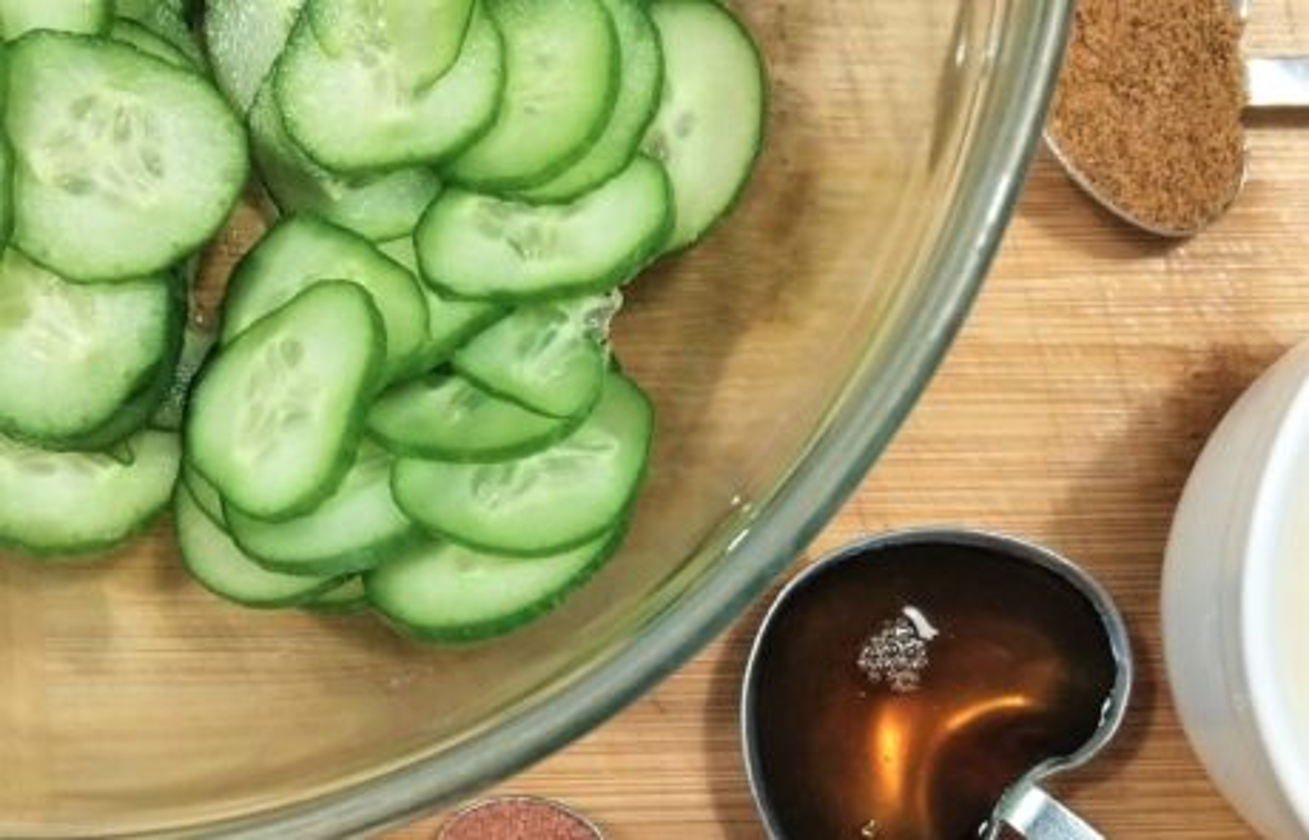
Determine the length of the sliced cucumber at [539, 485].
1.5 inches.

